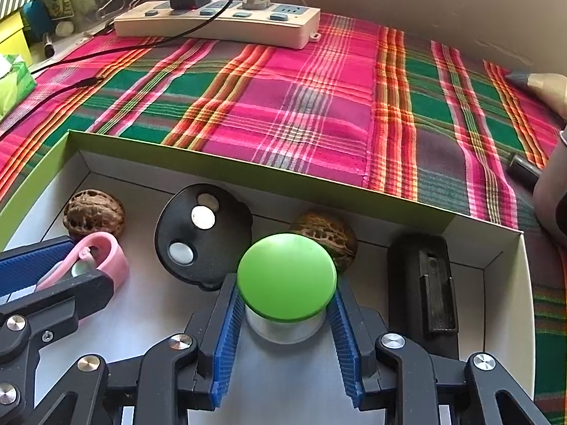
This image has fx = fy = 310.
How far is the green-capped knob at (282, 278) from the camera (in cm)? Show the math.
Physical span ≈ 3.2 cm
Endpoints: (241, 293), (332, 262)
Span in the image = sqrt((332 - 241)^2 + (293 - 262)^2) = 96 px
Depth = focal length * physical span / span in the image = 310 * 3.2 / 96 = 10.3 cm
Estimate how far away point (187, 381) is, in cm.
6.7
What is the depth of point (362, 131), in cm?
19.7
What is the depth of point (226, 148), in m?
0.18
